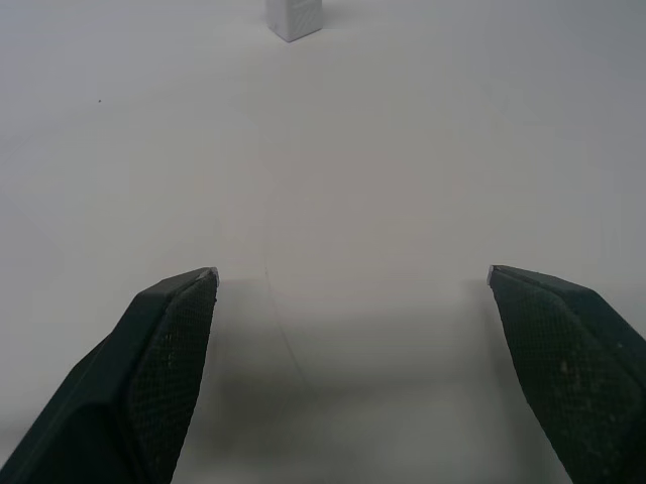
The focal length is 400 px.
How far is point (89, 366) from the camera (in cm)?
6.0
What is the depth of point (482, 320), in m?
0.110
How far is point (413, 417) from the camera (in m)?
0.096
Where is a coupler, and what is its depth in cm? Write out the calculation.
Pixel: (295, 18)
Edges: (265, 21), (322, 21)
Span in the image = 322 - 265 = 57 px
Physical span ≈ 2.8 cm
Depth = focal length * physical span / span in the image = 400 * 2.8 / 57 = 19.6 cm
